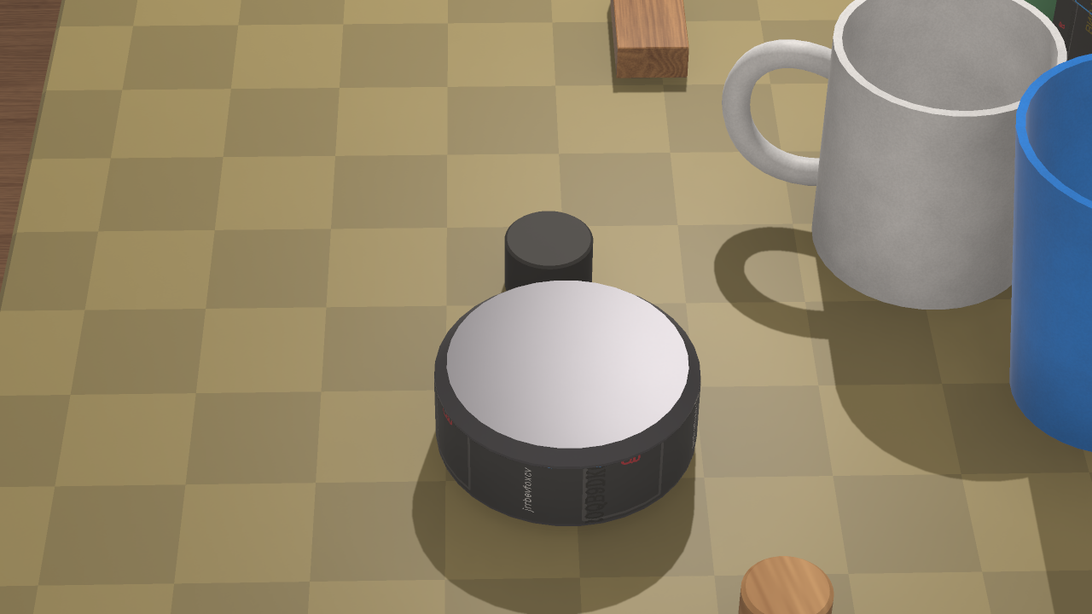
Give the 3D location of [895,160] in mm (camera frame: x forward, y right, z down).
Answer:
(789, 116, -48)

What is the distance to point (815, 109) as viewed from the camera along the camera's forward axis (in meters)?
0.91

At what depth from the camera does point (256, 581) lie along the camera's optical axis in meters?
0.73

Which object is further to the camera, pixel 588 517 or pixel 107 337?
pixel 107 337

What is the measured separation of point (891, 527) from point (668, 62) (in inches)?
9.51

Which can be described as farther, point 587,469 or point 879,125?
point 879,125

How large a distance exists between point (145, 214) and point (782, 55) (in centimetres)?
23.7

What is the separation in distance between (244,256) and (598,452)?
0.592ft

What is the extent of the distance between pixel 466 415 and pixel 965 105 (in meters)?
0.24

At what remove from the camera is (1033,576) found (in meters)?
0.74

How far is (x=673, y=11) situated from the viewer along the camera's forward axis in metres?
0.93

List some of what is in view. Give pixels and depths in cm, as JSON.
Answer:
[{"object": "mug", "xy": [904, 161], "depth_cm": 78.7}, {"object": "can", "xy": [566, 402], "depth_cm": 74.3}]

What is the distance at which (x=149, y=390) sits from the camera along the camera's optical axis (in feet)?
2.61

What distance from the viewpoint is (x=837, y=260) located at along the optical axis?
2.740 ft

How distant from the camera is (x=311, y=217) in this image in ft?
2.83

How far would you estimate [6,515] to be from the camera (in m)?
0.75

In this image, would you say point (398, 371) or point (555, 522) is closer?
point (555, 522)

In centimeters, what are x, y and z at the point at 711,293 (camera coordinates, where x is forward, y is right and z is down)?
(83.3, 5.8, -0.5)
